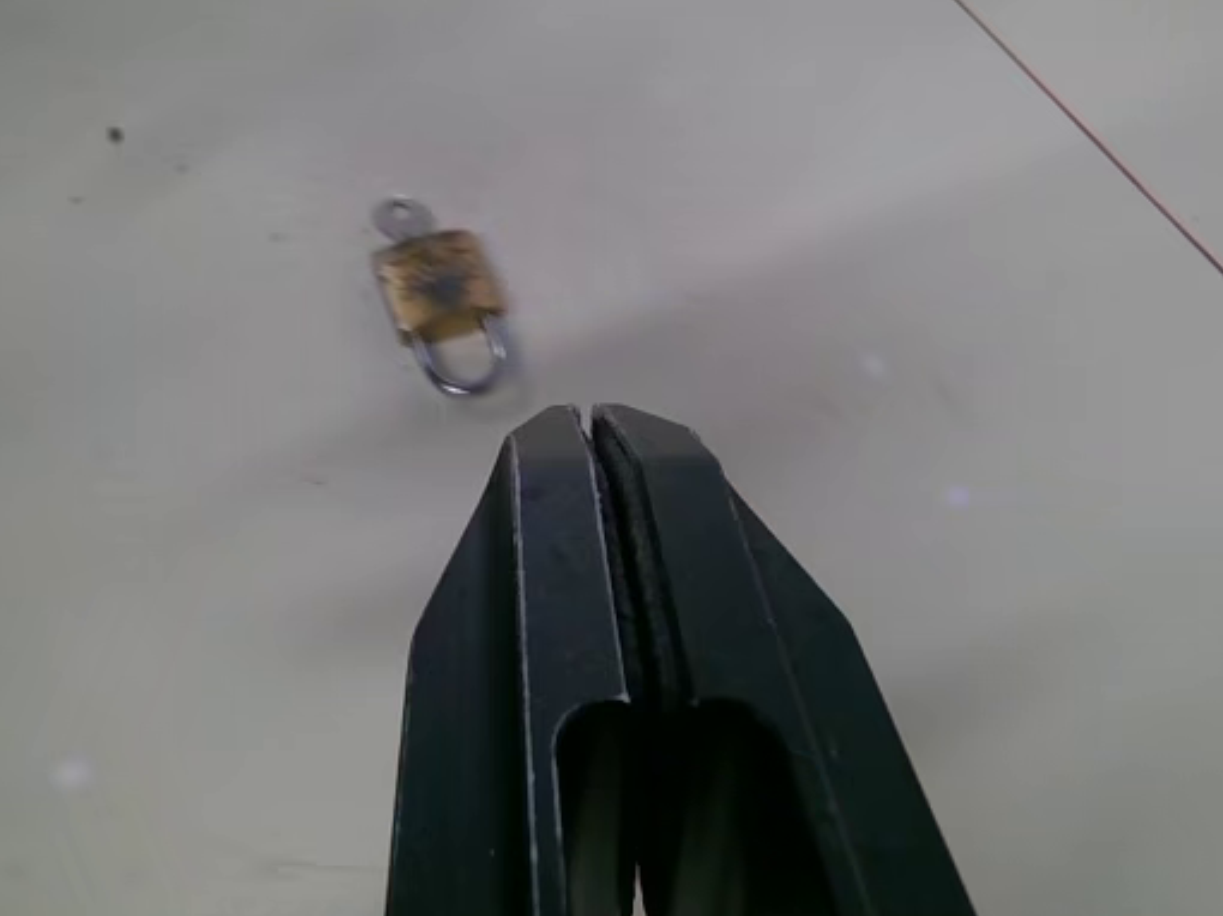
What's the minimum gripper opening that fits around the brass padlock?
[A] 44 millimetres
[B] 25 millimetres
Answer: B
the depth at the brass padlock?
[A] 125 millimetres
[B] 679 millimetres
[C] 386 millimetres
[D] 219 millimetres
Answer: D
